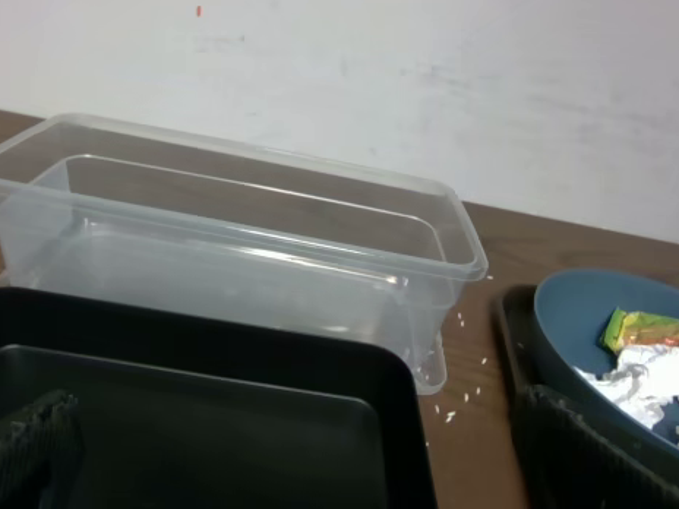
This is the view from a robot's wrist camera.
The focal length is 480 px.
claw tip to the dark-blue bowl-plate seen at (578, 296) distance = 15 inches
jaw tip to the black tray seen at (243, 416) distance = 8 inches
